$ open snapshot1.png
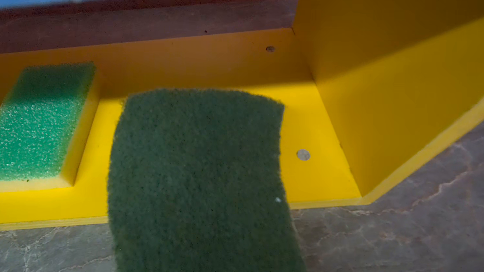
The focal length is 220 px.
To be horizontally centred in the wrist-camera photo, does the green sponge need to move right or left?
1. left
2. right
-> 2
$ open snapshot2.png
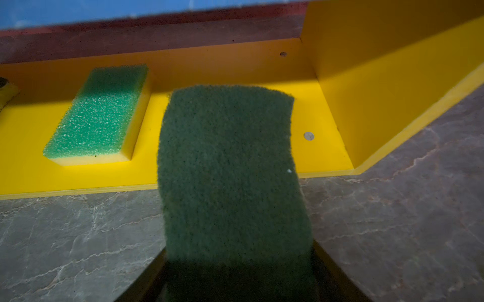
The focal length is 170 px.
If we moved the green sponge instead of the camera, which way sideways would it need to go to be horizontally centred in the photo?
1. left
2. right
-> 2
